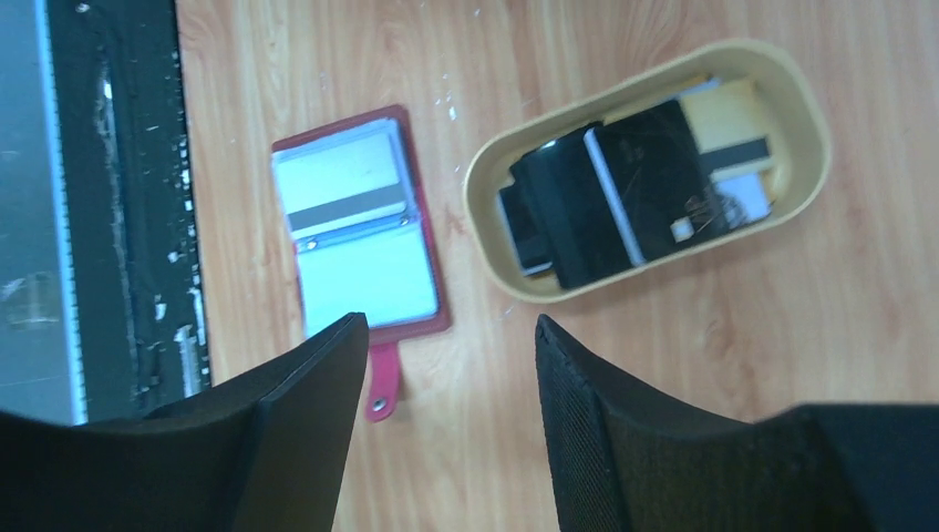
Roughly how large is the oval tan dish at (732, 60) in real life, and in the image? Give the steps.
True span ≈ 19.2 cm
Edges: (477, 242), (817, 104)
Apparent span = sqrt((817 - 477)^2 + (242 - 104)^2) = 367 px
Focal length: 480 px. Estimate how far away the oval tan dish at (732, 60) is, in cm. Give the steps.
Distance = focal length * true span / apparent span = 480 * 19.2 / 367 = 25.1 cm
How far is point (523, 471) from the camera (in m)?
0.314
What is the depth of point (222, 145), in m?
0.364
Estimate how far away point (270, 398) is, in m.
0.082
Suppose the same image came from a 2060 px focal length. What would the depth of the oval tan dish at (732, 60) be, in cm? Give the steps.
Distance = focal length * true span / apparent span = 2060 * 19.2 / 367 = 107.8 cm
